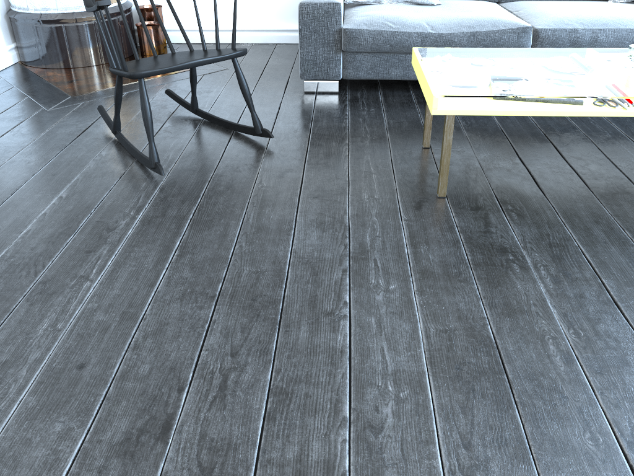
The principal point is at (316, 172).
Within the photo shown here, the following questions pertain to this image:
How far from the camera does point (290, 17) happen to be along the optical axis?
3899 mm

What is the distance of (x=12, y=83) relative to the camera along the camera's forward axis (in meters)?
3.17

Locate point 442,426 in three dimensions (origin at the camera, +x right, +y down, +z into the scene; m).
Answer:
(0.25, 0.51, 1.09)

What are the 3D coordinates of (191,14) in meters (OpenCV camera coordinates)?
(-0.90, -1.14, 3.93)

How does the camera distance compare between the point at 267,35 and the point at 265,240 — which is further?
the point at 267,35

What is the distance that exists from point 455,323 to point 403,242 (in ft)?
1.20

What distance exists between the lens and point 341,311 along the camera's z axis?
139 centimetres

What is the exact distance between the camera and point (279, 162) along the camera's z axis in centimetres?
219

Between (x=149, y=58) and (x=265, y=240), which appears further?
(x=149, y=58)

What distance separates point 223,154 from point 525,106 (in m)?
1.18

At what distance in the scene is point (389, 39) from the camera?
2.75 meters

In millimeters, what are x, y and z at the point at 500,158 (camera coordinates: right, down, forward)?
(739, -56, 2196)

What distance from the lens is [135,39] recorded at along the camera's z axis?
375 centimetres

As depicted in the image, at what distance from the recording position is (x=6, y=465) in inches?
40.3

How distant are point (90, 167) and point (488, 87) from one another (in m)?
8.95

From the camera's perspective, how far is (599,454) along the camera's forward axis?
40.5 inches

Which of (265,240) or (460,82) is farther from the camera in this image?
(460,82)

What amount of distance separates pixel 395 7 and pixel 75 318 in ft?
7.75

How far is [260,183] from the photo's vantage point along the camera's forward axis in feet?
6.63

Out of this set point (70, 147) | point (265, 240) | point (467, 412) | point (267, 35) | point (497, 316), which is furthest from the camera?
point (267, 35)

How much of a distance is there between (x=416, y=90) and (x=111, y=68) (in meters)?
1.59

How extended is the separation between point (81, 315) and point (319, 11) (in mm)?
1892

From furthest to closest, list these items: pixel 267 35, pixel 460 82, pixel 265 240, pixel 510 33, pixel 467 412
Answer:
pixel 460 82, pixel 267 35, pixel 510 33, pixel 265 240, pixel 467 412
